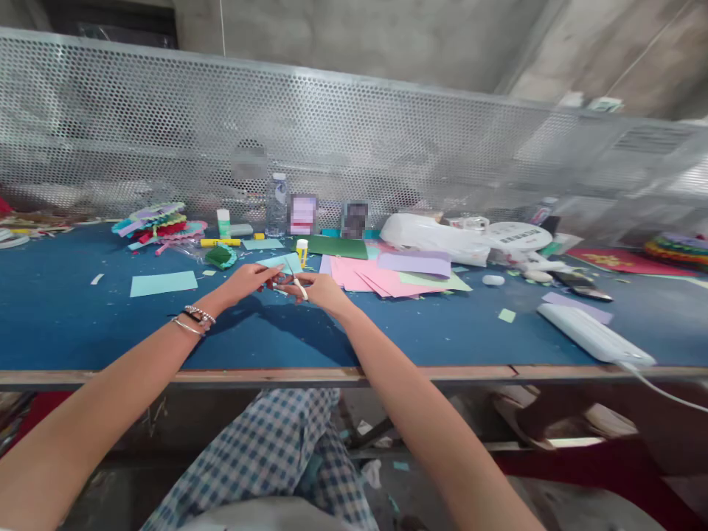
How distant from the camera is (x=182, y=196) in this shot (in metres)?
0.687

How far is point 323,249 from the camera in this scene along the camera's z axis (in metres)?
0.658

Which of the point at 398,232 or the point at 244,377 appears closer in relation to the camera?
the point at 244,377

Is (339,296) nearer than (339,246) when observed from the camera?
Yes

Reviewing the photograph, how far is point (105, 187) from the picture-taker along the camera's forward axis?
62.5 cm

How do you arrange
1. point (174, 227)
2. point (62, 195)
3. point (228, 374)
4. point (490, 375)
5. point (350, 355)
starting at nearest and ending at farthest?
point (228, 374), point (350, 355), point (490, 375), point (174, 227), point (62, 195)

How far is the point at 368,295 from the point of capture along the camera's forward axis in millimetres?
495

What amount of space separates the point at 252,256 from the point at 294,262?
8.20 inches

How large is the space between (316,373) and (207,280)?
30.8 cm

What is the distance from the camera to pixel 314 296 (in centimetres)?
35.4

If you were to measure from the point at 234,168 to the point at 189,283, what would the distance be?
0.507 meters

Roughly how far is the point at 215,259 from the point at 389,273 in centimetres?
41.6

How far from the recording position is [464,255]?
694mm

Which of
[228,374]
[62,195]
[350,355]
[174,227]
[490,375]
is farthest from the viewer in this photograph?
[62,195]

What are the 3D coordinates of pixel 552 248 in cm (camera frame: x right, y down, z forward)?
(61.3, -7.3, 91.1)

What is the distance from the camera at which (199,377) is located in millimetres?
247

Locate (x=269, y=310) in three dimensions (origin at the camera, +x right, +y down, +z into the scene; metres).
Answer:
(-0.144, 0.104, 0.377)

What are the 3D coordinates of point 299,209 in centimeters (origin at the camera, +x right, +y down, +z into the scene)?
(-17.0, -23.1, 70.4)

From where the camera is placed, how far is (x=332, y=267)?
1.857 ft

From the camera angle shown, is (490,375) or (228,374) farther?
(490,375)

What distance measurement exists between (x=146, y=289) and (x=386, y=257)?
1.834 ft

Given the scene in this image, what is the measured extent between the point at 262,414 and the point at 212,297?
332mm

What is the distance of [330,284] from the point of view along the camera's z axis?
370mm
